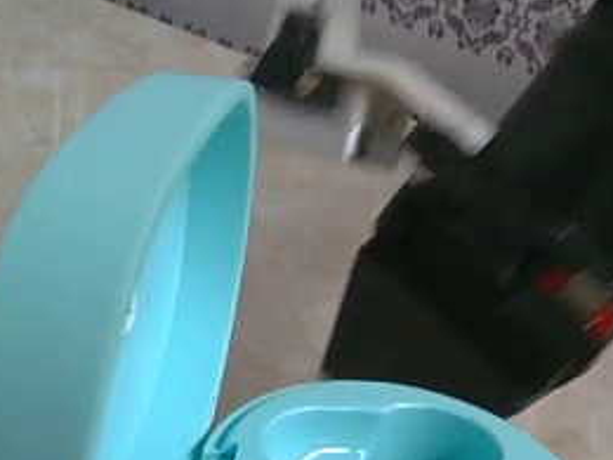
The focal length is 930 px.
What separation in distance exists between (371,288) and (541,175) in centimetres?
5.1

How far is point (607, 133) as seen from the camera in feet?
0.725

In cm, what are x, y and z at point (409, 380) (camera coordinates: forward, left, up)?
(23.2, -2.6, -3.8)

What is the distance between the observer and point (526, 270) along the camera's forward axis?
209mm

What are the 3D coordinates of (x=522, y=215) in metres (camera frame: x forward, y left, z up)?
(0.206, -0.049, 0.003)

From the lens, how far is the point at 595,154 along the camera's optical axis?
0.728 ft

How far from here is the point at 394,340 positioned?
23.3 cm

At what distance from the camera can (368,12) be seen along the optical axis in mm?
764

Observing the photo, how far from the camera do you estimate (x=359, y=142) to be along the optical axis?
0.857 ft

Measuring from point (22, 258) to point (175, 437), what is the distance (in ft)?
0.133

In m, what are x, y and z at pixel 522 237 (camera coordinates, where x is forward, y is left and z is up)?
(0.206, -0.048, -0.002)

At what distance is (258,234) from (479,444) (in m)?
0.448

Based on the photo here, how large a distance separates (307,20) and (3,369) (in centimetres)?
20.8

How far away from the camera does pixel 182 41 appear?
0.739 m

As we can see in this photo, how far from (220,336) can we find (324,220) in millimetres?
459

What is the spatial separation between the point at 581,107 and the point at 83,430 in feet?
0.624

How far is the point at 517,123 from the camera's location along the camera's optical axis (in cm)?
23.6

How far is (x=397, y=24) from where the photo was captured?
0.757 meters
